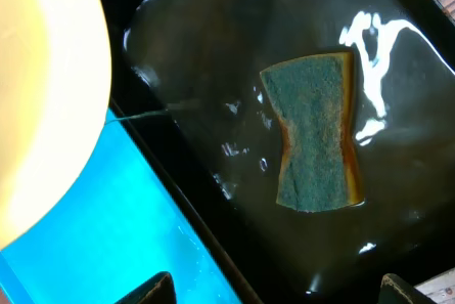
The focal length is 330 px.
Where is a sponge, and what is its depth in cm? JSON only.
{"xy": [311, 133], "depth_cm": 20.0}
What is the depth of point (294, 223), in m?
0.244
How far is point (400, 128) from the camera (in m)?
0.202
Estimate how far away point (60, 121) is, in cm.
13.6
